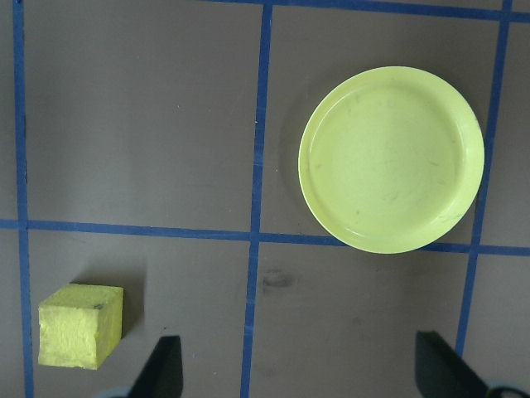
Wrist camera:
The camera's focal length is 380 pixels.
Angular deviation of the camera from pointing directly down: 9 degrees
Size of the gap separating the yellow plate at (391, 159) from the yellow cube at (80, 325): 8.5 in
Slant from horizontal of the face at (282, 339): 0 degrees
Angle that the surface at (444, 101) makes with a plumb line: 65 degrees
